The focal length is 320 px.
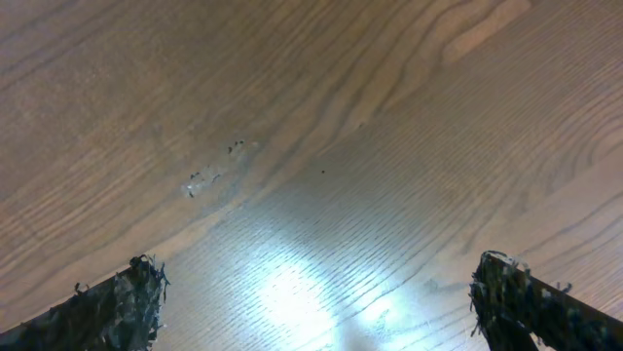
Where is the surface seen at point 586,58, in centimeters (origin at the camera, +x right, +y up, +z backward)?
(28.0, 11.7, -31.6)

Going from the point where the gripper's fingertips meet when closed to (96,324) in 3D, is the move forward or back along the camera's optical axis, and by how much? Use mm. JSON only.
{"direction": "back", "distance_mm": 25}

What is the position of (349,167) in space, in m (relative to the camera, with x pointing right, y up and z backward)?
(0.040, 0.007, -0.306)

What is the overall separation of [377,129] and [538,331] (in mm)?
245

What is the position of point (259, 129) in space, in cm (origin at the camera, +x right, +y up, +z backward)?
(-4.5, 4.1, -28.8)

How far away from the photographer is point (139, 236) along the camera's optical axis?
0.292 metres

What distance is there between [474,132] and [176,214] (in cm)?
30.0

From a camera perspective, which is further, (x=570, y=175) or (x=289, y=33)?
(x=570, y=175)

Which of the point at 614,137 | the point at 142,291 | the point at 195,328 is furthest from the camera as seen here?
the point at 614,137

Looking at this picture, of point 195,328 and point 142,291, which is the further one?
point 195,328

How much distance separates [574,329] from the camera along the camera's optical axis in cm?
6.0

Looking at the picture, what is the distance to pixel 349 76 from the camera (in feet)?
0.948

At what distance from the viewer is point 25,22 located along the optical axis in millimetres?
248

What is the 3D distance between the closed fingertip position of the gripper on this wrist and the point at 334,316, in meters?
0.268

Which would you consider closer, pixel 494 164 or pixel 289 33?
pixel 289 33

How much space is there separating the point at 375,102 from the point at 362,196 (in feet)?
0.298

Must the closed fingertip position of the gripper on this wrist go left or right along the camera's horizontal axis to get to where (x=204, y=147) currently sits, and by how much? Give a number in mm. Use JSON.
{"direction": "left", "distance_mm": 93}

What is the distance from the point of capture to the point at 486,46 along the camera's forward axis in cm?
30.0

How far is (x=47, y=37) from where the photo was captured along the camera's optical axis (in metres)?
0.252

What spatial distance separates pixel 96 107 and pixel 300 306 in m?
0.266

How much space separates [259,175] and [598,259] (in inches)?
15.82

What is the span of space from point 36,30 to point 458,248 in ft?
1.425

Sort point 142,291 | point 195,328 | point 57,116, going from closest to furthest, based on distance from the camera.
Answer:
1. point 142,291
2. point 57,116
3. point 195,328

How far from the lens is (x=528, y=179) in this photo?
33.4 cm

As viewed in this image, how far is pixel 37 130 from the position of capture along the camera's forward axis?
0.264 m

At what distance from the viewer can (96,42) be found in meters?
0.257

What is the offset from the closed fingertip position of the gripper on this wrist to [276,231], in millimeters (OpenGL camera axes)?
(-31, -21, -214)
